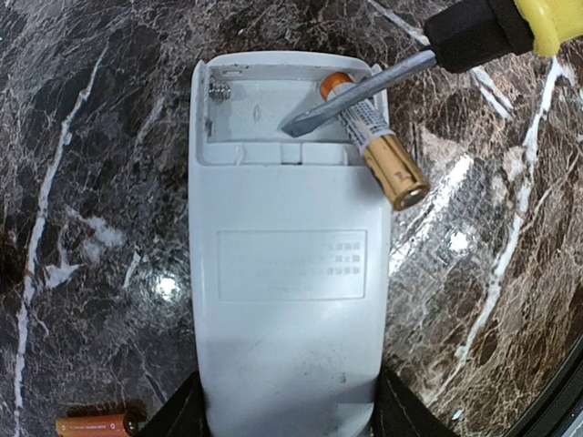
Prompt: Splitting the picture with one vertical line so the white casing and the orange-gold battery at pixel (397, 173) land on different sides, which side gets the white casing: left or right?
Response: left

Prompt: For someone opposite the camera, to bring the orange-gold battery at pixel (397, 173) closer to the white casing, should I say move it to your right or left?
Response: right

